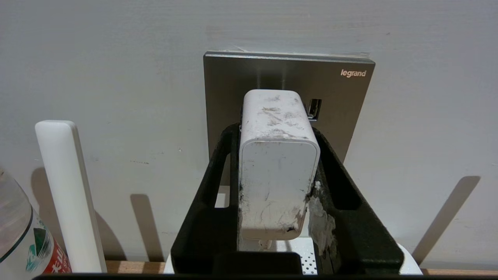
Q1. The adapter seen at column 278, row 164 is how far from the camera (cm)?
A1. About 9.9 centimeters from the camera.

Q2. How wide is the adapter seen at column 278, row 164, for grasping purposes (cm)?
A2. I'd estimate 3.1 centimeters.

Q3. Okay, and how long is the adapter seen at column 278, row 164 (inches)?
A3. It's 2.8 inches long.

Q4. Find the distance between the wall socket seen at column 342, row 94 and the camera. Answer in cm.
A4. Approximately 13.6 centimeters.

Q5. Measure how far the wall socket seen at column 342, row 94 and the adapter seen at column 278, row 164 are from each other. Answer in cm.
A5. roughly 6.4 centimeters

